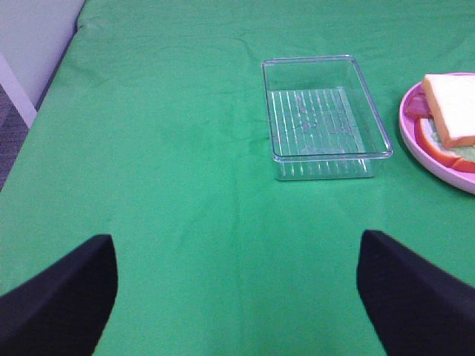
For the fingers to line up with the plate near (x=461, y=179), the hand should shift 25.2 centimeters right.
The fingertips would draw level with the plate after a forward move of 26.9 centimeters.
